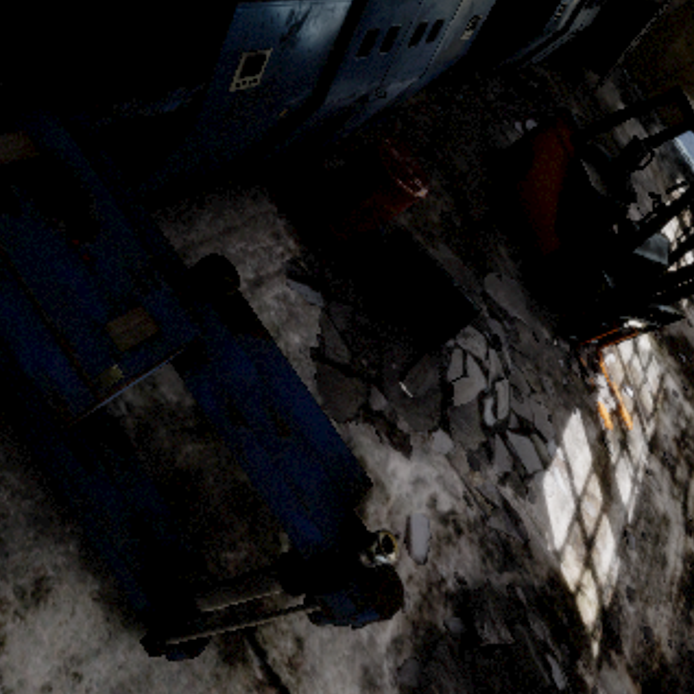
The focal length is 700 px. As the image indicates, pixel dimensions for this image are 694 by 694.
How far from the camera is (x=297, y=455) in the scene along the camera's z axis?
2822 millimetres

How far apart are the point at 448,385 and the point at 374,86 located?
9.10 feet

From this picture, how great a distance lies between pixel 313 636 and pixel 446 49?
19.1 feet

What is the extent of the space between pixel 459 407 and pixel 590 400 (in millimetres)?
2942

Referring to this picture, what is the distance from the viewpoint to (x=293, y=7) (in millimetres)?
4150

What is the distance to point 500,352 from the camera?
297 inches

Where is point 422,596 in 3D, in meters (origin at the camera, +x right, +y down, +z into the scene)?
(0.50, 1.82, 5.55)

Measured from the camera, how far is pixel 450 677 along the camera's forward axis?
5.31 metres

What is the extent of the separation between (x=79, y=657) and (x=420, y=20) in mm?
5353

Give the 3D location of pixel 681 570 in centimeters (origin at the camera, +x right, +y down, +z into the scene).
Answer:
(367, 247, 899)

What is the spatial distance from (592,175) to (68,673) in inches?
327

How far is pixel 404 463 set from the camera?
6026mm

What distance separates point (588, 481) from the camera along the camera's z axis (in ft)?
27.1

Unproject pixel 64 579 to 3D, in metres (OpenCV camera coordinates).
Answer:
(-1.48, 1.20, 3.54)

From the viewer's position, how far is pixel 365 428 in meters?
5.83

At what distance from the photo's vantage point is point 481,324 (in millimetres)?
7747

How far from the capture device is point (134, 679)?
365 cm

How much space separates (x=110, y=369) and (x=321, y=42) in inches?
137
